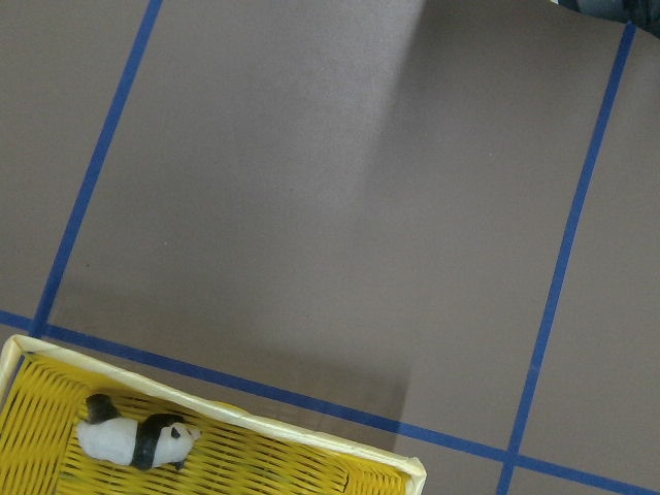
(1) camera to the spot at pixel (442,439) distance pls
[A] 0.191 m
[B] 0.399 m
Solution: [B] 0.399 m
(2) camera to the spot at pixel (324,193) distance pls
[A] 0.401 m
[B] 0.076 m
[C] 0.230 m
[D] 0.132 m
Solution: [A] 0.401 m
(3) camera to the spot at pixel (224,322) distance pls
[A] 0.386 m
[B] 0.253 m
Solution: [A] 0.386 m
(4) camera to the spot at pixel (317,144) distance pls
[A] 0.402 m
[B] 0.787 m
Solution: [A] 0.402 m
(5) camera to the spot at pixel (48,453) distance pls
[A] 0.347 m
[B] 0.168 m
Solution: [A] 0.347 m
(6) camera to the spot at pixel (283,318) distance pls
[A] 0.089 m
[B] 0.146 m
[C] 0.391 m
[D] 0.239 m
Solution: [C] 0.391 m
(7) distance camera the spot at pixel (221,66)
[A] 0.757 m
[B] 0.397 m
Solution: [B] 0.397 m
